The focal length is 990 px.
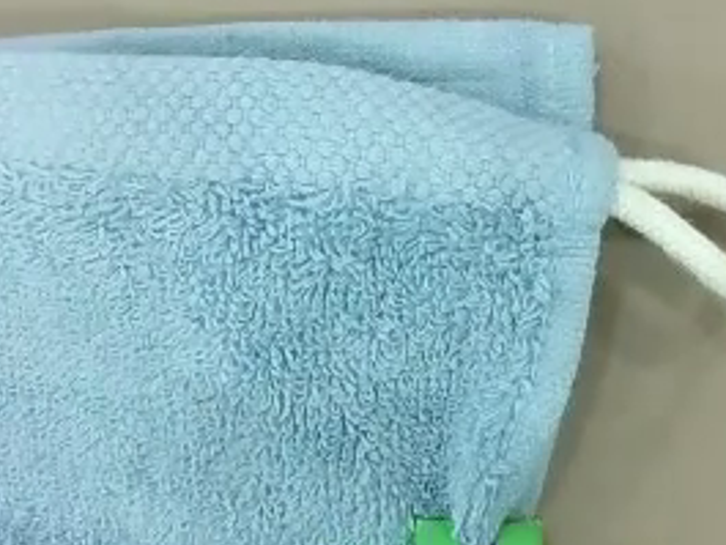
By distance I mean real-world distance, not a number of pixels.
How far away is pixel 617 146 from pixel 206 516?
8.4 cm

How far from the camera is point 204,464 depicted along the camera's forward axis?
0.483 ft

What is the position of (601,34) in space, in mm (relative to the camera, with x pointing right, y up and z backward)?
(36, 37, -146)

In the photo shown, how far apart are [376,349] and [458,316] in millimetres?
13

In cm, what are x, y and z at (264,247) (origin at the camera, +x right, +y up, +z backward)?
(-1.4, 0.4, -14.0)

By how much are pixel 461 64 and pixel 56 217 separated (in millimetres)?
65

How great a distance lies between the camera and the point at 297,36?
0.15 m

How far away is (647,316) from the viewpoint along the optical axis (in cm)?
15.0

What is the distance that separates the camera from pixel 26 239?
14.7cm

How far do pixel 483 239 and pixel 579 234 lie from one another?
0.51 inches

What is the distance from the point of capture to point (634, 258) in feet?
0.49

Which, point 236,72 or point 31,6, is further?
point 31,6

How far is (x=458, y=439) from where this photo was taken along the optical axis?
0.14 metres

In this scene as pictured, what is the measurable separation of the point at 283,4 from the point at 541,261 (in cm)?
5.8

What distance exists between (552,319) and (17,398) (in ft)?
0.27

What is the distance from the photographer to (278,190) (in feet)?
0.45

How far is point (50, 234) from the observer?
0.15 meters

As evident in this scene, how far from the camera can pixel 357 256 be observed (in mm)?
138

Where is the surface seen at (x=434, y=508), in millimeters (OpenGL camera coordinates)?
(10, -34, -142)

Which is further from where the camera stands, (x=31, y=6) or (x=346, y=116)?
(x=31, y=6)
